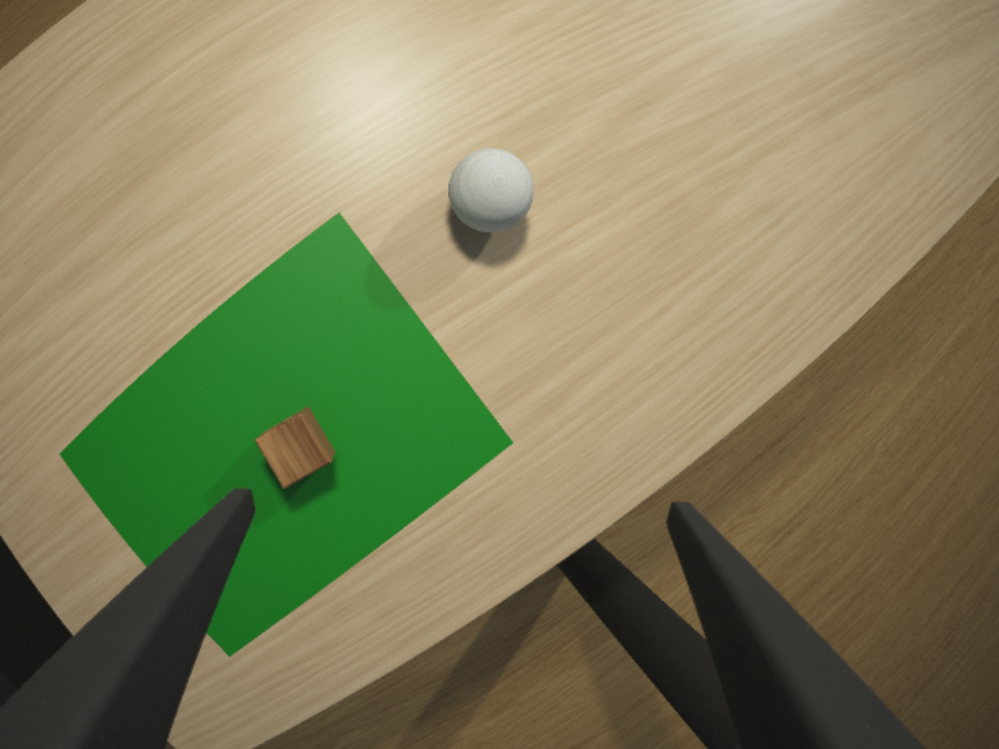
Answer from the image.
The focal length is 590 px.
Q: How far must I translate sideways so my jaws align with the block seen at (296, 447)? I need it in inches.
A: Left: 4 in.
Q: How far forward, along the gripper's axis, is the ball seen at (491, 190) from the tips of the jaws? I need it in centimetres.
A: 27 cm.
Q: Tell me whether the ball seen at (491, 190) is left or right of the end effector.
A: Right.
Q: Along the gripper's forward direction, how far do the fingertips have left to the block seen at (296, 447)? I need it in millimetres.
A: 217 mm.
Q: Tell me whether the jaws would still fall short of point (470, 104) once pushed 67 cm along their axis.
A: No.
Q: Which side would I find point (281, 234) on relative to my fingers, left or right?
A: Left.
